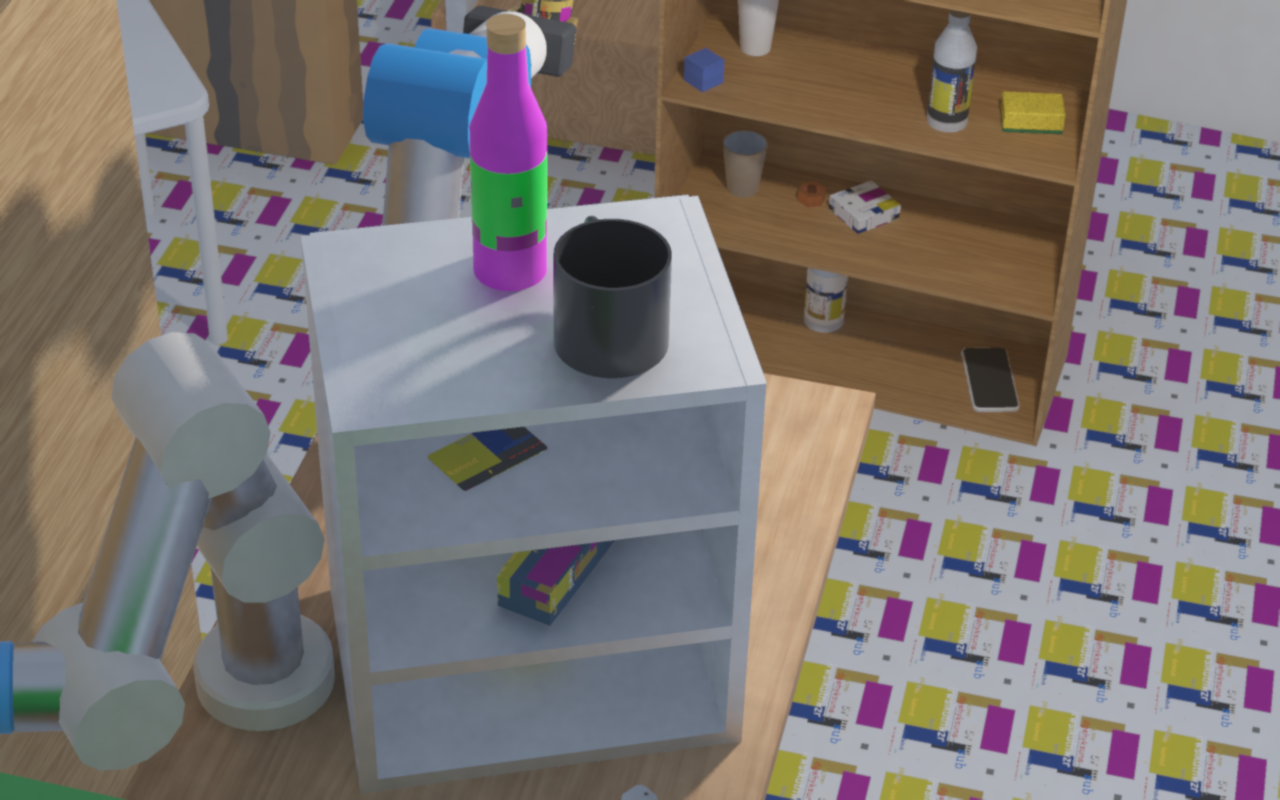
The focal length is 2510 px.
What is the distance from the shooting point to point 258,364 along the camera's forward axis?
157.23 inches

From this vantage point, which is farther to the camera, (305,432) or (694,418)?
(305,432)

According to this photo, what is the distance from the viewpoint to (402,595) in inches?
83.49

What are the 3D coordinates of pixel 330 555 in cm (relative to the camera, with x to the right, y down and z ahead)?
(-27.4, 13.8, 222.3)

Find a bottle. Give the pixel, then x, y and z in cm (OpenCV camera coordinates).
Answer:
(508, 166), at (-10.1, -18.0, 193.5)

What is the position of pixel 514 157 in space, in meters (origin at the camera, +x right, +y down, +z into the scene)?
(-0.097, -0.186, 1.931)

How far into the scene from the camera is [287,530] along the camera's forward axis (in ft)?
6.79

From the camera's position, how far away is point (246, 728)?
2.19m

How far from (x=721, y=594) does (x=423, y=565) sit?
256mm

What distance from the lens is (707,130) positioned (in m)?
4.01

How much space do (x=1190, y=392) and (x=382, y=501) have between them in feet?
7.38

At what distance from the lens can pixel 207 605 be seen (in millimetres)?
3583

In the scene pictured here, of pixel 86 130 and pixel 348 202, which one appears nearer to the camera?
pixel 86 130

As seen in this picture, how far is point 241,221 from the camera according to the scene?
14.049ft

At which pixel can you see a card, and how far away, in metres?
(486, 455), 2.059 metres

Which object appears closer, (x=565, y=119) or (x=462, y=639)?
(x=462, y=639)

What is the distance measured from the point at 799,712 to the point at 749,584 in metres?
1.41

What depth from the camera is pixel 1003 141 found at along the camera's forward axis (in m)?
3.63

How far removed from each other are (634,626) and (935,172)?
6.400ft
